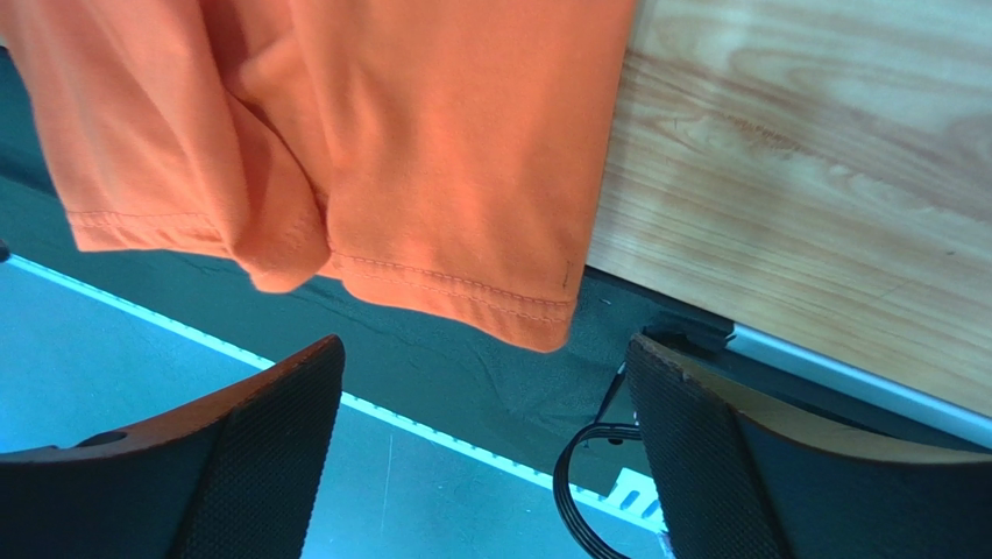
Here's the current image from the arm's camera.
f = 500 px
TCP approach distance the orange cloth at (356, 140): 52 millimetres
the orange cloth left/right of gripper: Left
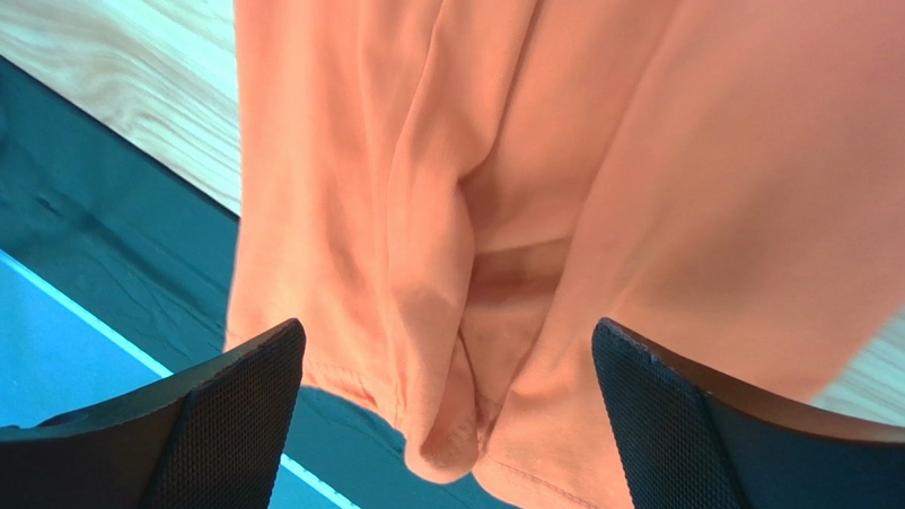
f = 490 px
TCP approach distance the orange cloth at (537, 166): 50 millimetres
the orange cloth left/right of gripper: Right
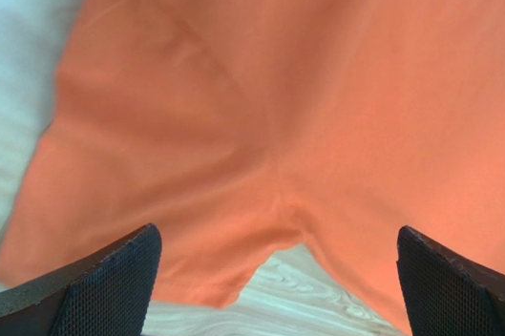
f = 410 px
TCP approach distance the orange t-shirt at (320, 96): 125 millimetres
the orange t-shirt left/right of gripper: Right
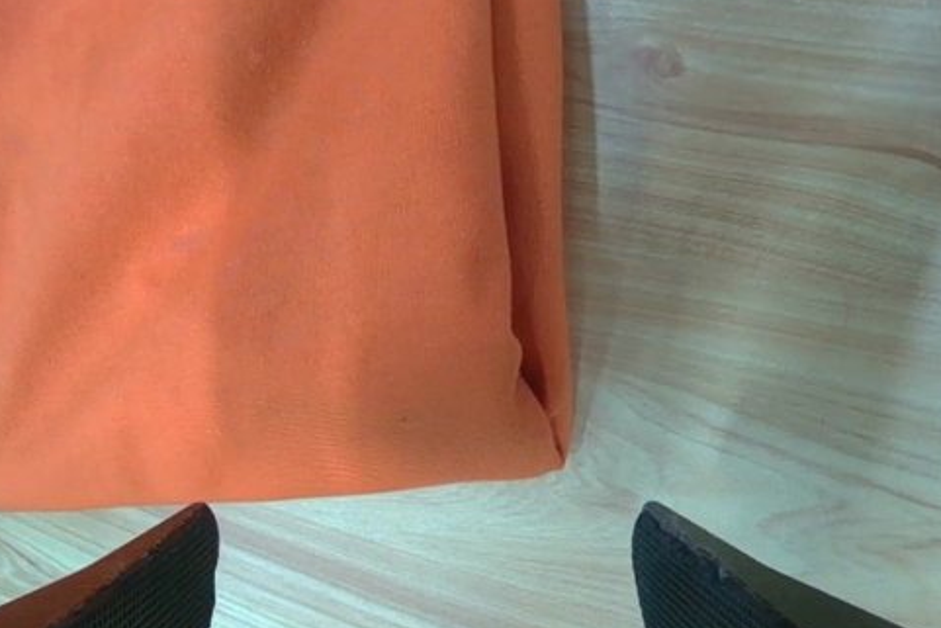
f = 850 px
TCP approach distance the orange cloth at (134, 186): 58 millimetres
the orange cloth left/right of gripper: Left
